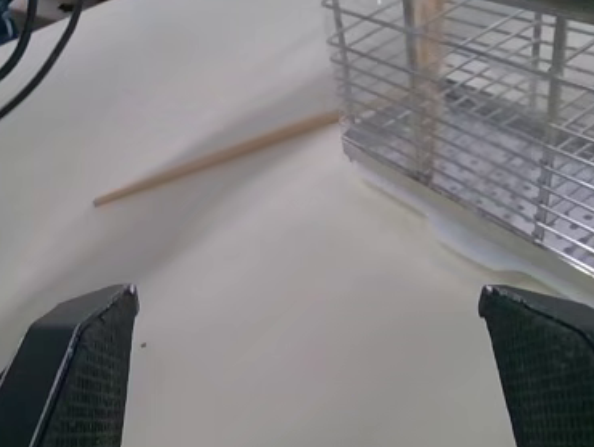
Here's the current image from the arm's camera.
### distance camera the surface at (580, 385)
7.7 centimeters

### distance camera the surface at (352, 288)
32.2 centimeters

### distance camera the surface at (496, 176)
31.5 centimeters

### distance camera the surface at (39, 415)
5.9 centimeters

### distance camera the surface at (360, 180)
38.9 centimeters

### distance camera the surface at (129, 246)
38.1 centimeters

